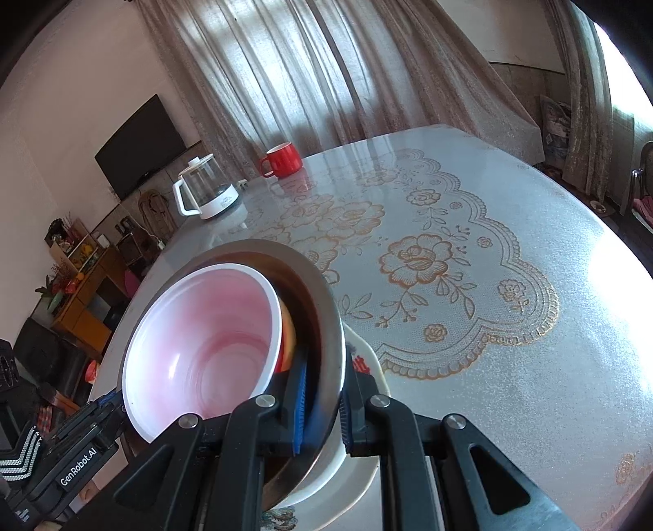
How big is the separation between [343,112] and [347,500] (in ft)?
6.177

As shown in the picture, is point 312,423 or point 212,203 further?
point 212,203

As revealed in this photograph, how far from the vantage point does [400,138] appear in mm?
601

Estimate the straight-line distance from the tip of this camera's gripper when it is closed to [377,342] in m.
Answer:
0.102

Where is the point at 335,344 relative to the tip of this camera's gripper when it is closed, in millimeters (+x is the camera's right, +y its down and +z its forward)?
(5, -13, -31)

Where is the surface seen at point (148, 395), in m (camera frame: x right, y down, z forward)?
(-0.108, 0.069, 0.120)

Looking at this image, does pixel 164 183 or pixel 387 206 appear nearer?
pixel 387 206

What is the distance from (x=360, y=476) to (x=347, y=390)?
8.3cm

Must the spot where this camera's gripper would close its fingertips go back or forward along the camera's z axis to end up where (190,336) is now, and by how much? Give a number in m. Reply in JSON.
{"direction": "forward", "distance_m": 0.031}

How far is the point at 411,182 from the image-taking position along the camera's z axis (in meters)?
0.399

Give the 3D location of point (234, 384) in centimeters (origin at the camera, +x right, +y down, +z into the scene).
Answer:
(-5.5, 6.4, 14.7)

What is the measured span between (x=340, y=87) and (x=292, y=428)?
185.6 centimetres

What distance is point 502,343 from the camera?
0.545 feet

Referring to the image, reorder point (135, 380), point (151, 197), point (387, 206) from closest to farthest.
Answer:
point (135, 380)
point (387, 206)
point (151, 197)

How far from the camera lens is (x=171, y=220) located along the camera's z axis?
78.57 inches

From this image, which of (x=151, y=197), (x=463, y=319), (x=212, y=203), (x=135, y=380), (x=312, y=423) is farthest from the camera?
(x=151, y=197)

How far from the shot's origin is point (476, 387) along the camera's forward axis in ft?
0.503

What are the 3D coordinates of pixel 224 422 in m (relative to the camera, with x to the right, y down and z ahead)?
(-0.032, 0.045, 0.070)

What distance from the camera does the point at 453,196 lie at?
0.329m

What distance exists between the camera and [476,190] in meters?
0.320

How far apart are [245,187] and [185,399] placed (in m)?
0.716

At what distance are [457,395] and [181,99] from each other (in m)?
2.193

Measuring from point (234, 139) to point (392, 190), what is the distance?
5.487 ft

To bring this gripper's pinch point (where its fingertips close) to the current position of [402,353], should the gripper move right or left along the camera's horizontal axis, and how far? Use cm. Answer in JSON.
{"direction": "right", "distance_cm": 6.9}

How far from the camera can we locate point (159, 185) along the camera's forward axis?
5.927 feet

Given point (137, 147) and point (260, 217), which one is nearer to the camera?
point (260, 217)

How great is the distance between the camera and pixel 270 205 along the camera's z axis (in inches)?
21.18
